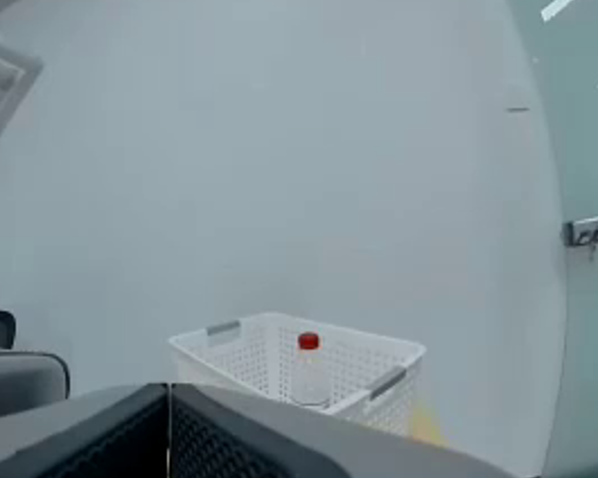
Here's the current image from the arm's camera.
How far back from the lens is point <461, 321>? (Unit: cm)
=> Approximately 118 centimeters
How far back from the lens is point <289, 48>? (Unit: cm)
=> Approximately 117 centimeters
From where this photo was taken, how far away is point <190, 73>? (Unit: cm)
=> Approximately 118 centimeters
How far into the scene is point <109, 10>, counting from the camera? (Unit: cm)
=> Approximately 118 centimeters
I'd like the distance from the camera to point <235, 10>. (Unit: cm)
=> Approximately 116 centimeters
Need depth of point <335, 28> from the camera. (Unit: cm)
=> Approximately 116 centimeters
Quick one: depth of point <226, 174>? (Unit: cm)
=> Approximately 119 centimeters
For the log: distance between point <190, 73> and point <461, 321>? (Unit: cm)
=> Approximately 130 centimeters
